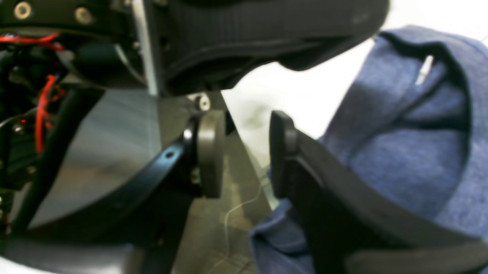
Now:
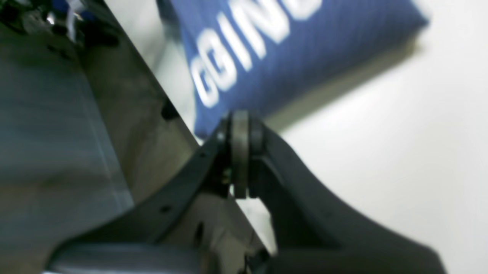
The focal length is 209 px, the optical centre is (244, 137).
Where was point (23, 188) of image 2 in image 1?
[83, 170]
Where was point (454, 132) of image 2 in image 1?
out of view
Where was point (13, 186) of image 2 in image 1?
[77, 166]
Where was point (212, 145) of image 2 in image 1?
on the gripper
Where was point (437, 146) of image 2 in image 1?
out of view
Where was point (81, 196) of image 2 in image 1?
hidden
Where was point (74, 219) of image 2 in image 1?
hidden
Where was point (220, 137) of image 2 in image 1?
on the gripper
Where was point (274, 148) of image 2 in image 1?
on the gripper
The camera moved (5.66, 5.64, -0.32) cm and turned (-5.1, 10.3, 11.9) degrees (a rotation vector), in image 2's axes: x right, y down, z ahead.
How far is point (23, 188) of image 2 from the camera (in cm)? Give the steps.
Same point in image 1: (83, 170)
Lens distortion: too large to triangulate
Depth ~ 137.0 cm
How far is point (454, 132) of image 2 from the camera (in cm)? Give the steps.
Same point in image 1: out of view, so can't triangulate
Depth ~ 11.9 cm
